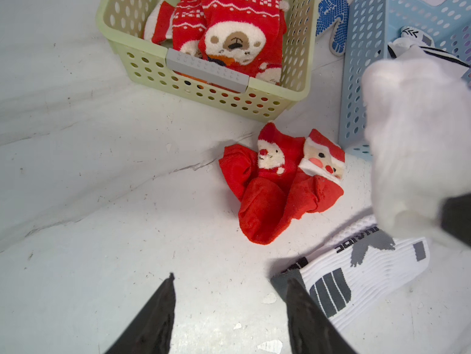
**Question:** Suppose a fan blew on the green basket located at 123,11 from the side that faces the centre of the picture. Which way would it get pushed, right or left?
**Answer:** left

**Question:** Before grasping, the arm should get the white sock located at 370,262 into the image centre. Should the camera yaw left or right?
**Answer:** right

